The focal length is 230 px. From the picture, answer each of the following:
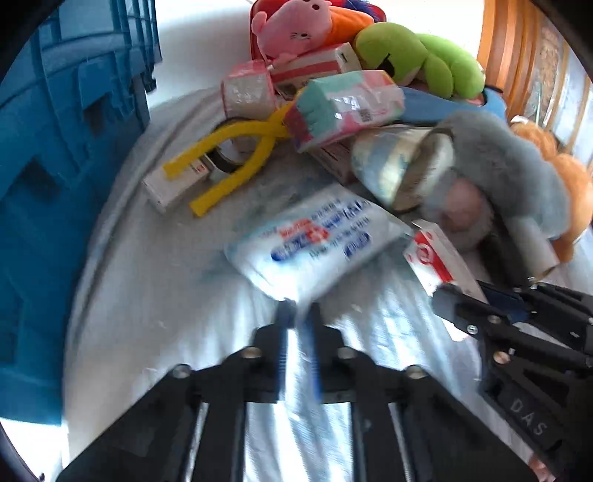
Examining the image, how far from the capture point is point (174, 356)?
137mm

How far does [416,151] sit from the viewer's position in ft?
0.44

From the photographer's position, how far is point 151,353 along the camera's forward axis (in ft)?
0.45

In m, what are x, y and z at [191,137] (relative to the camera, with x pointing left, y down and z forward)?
(0.170, -0.183, 0.309)

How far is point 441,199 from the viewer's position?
5.96 inches

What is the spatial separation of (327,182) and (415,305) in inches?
5.23

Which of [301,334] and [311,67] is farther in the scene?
[311,67]

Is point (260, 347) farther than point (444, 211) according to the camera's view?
No

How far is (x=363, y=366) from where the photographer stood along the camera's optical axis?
73mm

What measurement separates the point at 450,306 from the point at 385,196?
0.303 feet

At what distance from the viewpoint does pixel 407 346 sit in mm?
134

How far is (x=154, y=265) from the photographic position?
0.18 metres

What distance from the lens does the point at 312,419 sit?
0.11 m

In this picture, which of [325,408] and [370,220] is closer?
[325,408]

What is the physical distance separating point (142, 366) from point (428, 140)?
28.0cm

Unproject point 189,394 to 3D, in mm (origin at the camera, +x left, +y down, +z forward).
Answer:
(37, 50, 61)

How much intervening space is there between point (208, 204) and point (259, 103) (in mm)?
119
